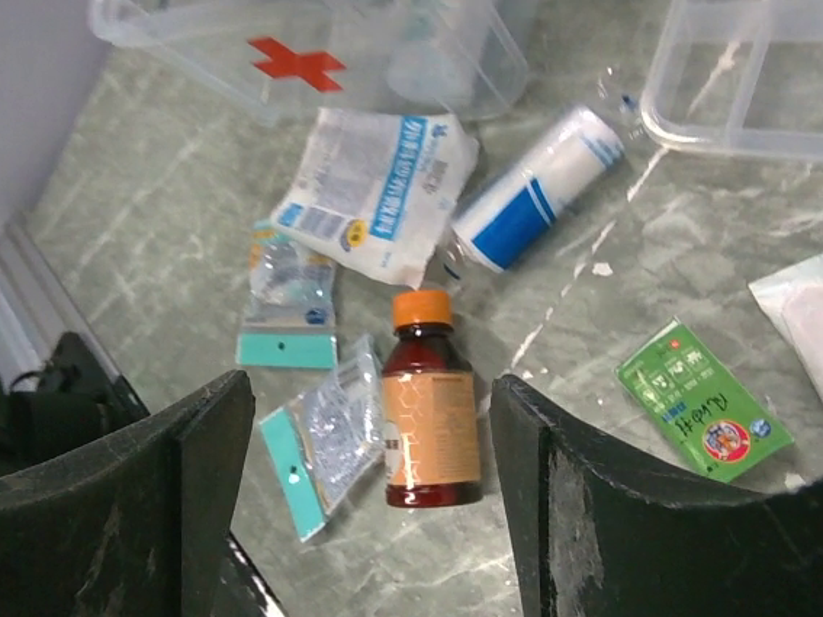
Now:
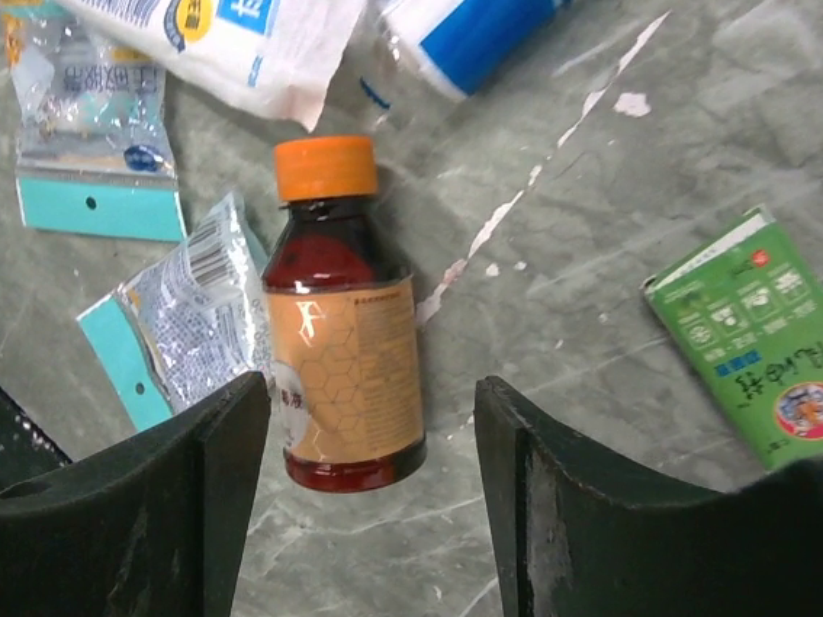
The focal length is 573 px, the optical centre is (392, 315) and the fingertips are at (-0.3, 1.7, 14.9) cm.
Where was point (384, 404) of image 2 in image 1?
[449, 446]
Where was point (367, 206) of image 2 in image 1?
[447, 333]
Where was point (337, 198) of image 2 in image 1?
[426, 323]
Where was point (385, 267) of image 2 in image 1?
[454, 363]
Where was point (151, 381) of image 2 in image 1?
[302, 463]
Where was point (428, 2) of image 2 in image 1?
[476, 220]
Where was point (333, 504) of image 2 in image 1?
[420, 560]
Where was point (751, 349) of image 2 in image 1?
[679, 401]
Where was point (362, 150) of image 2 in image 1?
[441, 297]
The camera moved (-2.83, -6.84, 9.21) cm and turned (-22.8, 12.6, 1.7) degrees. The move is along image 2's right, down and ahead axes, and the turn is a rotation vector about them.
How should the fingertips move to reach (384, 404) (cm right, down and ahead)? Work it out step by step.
In image 1: (449, 446)
Lens distortion: small
Without the rotation = (449, 446) rotated by (22.8, -12.6, -1.7) degrees = (321, 214)
Parallax in y = 214 - 404 = -190 px
Pixels from centre = 214 - 315 = -101 px
Depth = (focal length * move down - pixels from centre * move ahead) / parallax = (573 * (-6.84) - (-101) * 9.21) / (-190) = (-3919.32 - (-930.21)) / (-190) = -2989.11 / (-190) = 15.7 cm
Right of the camera = (x - centre x) * depth / focal length = (384 - 392) * 15.7 / 573 = -0.2 cm
Down from the camera = (y - centre y) * depth / focal length = (404 - 315) * 15.7 / 573 = 2.4 cm
From the fingertips = (right, down, depth) - fingertips = (-0.2, 2.4, 15.7) - (-0.3, 1.7, 14.9) = (0.1, 0.7, 0.8) cm
Between the fingers? maybe
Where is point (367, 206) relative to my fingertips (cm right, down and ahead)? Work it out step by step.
In image 1: (447, 333)
Lens distortion: small
Without the rotation = (447, 333) rotated by (22.8, -12.6, -1.7) degrees = (315, 94)
Parallax in y = 94 - 206 = -112 px
Pixels from centre = 94 - 315 = -221 px
Depth = (focal length * move down - pixels from centre * move ahead) / parallax = (573 * (-6.84) - (-221) * 9.21) / (-112) = (-3919.32 - (-2035.41)) / (-112) = -1883.91 / (-112) = 16.8 cm
Right of the camera = (x - centre x) * depth / focal length = (367 - 392) * 16.8 / 573 = -0.7 cm
Down from the camera = (y - centre y) * depth / focal length = (206 - 315) * 16.8 / 573 = -3.2 cm
From the fingertips = (right, down, depth) - fingertips = (-0.7, -3.2, 16.8) - (-0.3, 1.7, 14.9) = (-0.4, -4.9, 1.9) cm
Between the fingers? no
